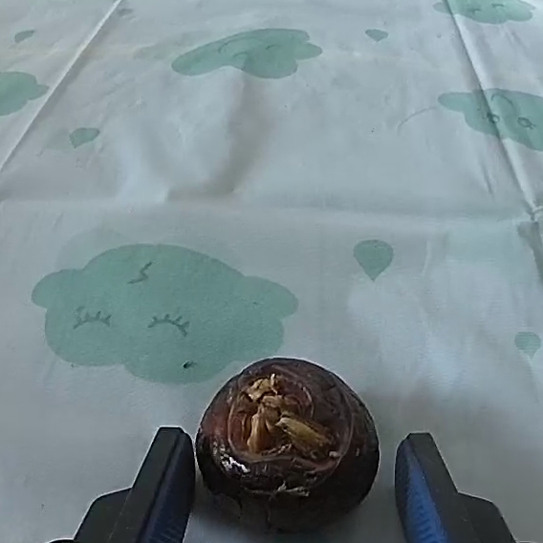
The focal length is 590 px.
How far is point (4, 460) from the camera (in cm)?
12.4
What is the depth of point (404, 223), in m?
0.18
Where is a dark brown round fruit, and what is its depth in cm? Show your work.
Location: (286, 441)
Endpoints: (196, 445), (377, 445)
Size in pixels = 377 - 196 = 181 px
Actual size: about 3.5 cm
Depth = focal length * actual size / size in pixels = 590 * 3.5 / 181 = 11.4 cm
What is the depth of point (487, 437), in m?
0.13
